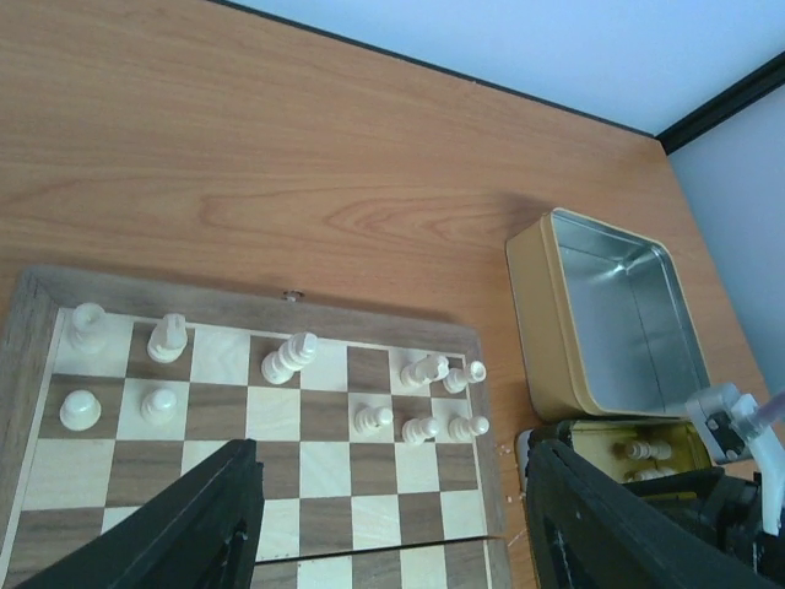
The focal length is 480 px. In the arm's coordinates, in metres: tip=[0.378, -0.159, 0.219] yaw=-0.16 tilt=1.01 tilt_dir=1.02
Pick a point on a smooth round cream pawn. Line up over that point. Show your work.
Smooth round cream pawn: at (80, 411)
Where the gripper would land: (198, 513)
Gap right in the image ~ -0.063 m
Gap up in the image ~ 0.035 m
Image right, in the arm's axes = (cos(yaw), sin(yaw)) = (cos(-0.16), sin(-0.16)) = (0.987, -0.159)
Image up, in the arm's axes = (-sin(yaw), cos(yaw)) = (0.159, 0.987)
Move = gap right * image right + gap up * image up = -0.063 * (0.987, -0.159) + 0.035 * (0.159, 0.987) = (-0.057, 0.045) m
Target = tip + move = (0.378, -0.159) + (-0.057, 0.045) = (0.321, -0.114) m
Length of the move = sqrt((-0.057)**2 + 0.045**2) = 0.073 m
Lined up to begin with (within 0.02 m)? 0.073 >= 0.02, so no
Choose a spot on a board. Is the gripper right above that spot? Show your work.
Board: at (345, 491)
Where the gripper would land: (198, 513)
Gap right in the image ~ 0.073 m
Gap up in the image ~ 0.012 m
Image right, in the arm's axes = (cos(yaw), sin(yaw)) = (cos(-0.16), sin(-0.16)) = (0.987, -0.159)
Image up, in the arm's axes = (-sin(yaw), cos(yaw)) = (0.159, 0.987)
Move = gap right * image right + gap up * image up = 0.073 * (0.987, -0.159) + 0.012 * (0.159, 0.987) = (0.074, 0.000) m
Target = tip + move = (0.378, -0.159) + (0.074, 0.000) = (0.452, -0.159) m
Length of the move = sqrt(0.074**2 + 0.000**2) = 0.074 m
Lined up (within 0.02 m)? 0.074 >= 0.02, so no
